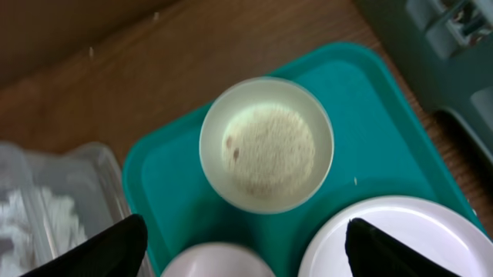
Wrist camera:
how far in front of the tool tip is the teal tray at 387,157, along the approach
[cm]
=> 14.9 centimeters
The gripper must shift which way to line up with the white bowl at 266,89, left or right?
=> right
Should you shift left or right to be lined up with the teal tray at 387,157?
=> right
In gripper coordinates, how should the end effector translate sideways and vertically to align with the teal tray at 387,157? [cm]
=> right 14.3 centimeters / down 5.6 centimeters
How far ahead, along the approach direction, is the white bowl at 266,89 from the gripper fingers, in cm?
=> 15.8 centimeters
